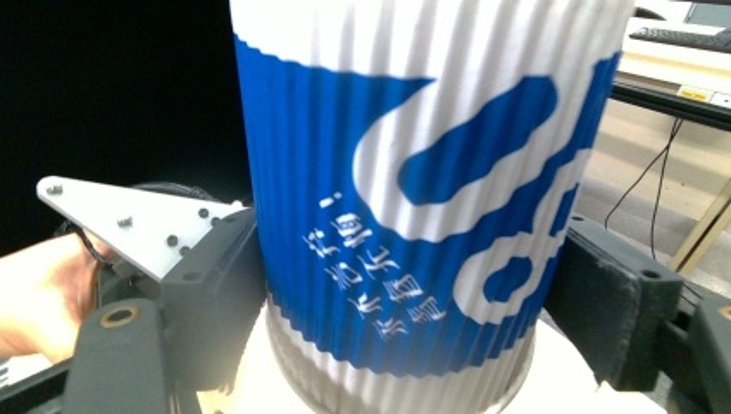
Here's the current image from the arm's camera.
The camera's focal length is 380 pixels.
Not the pixel distance, the real one: how far is the blue cup seen at (414, 199) from pixel (373, 121)?
0.012 m
The blue cup seen at (414, 199): less than 0.02 m from camera?
[1] Yes
[2] No
2
What's the distance to pixel (373, 121) from the camera position?
[1] 0.024 m
[2] 0.048 m
2
